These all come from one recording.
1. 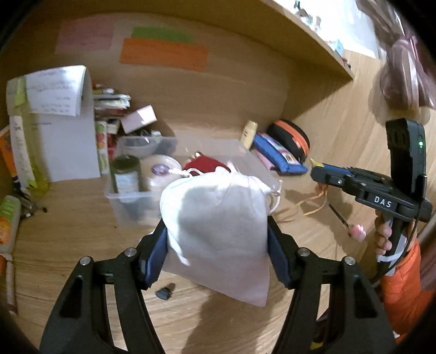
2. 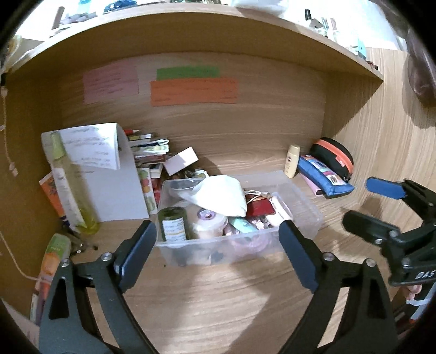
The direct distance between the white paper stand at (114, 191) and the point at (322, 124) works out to 0.626m.
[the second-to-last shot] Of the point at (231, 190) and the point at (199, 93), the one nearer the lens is the point at (231, 190).
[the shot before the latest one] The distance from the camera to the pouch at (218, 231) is 0.095m.
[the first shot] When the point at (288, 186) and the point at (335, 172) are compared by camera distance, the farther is the point at (288, 186).
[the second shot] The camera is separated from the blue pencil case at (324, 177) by 0.371m.
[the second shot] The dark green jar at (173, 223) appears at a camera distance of 0.204m.
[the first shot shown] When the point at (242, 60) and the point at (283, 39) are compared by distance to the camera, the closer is the point at (283, 39).
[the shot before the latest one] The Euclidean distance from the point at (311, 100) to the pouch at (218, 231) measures 0.517m.
